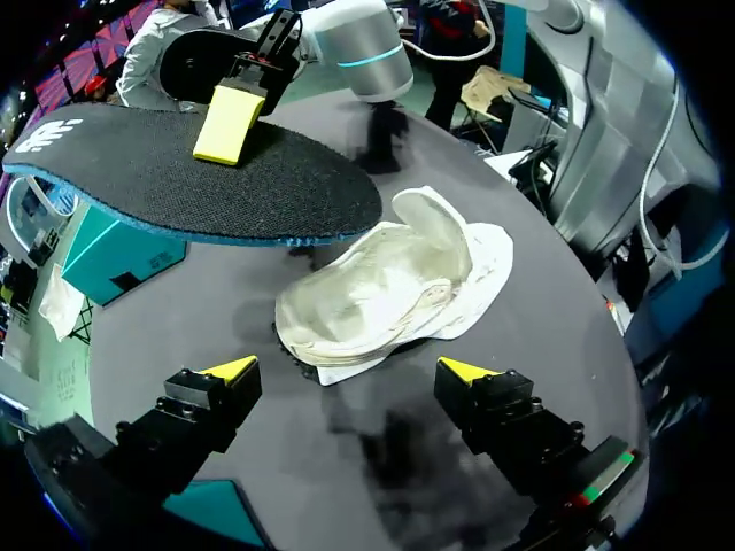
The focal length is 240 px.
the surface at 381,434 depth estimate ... 21.2 cm
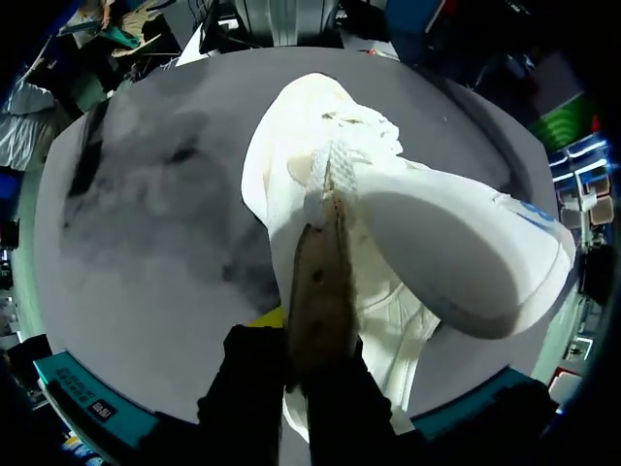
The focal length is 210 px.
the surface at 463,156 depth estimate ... 22.2 cm
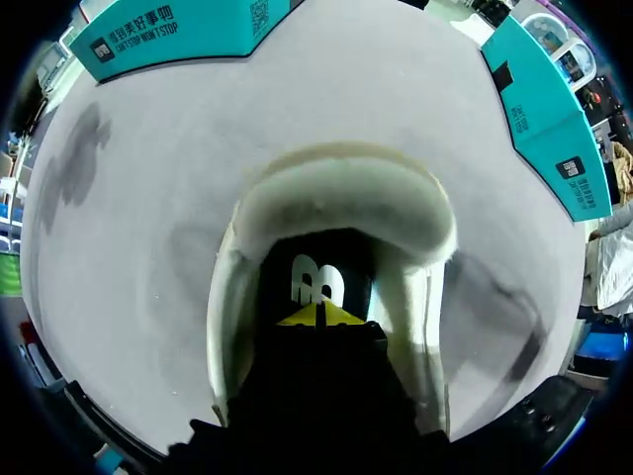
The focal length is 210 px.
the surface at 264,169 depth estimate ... 14.6 cm
